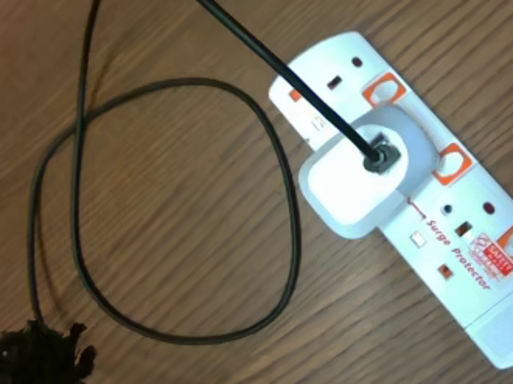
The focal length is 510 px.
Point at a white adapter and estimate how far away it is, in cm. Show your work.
Position in the image: (353, 179)
Edges: (318, 214), (420, 128)
Apparent size = sqrt((420 - 318)**2 + (214 - 128)**2) = 133 px
Physical size ~ 6.7 cm
Distance from the camera = focal length * physical size / apparent size = 510 * 6.7 / 133 = 25.7 cm
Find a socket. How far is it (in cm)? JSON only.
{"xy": [509, 302], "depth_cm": 26.0}
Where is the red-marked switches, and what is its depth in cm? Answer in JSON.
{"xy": [454, 167], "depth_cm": 27.3}
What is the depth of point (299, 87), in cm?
19.8
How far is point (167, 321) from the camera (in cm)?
34.2
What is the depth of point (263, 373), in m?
0.32
